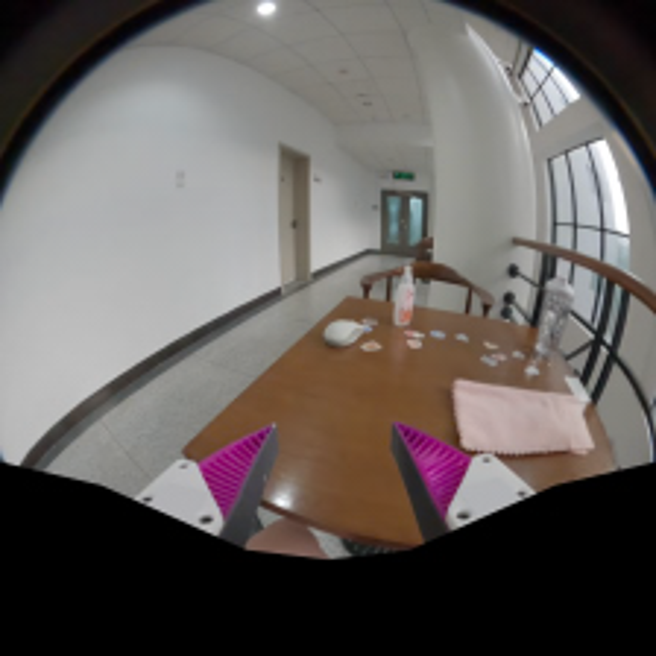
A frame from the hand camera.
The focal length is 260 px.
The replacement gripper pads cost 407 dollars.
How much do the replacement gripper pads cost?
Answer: The replacement gripper pads cost 407 dollars.
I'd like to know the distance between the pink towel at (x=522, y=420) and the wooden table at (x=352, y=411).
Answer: about 0.28 metres
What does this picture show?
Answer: A two-fingered gripper with magenta pads faces a brown wooden table holding a folded pink cloth, bottles, a white mouse-like object and small scattered pieces, with a white-walled corridor behind.
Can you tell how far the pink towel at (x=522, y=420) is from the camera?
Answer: about 0.29 metres
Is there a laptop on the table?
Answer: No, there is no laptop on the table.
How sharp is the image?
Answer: Rather soft and low in resolution.
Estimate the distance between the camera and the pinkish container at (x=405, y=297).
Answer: about 0.61 metres
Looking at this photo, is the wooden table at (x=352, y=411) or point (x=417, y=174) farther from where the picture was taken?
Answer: point (x=417, y=174)
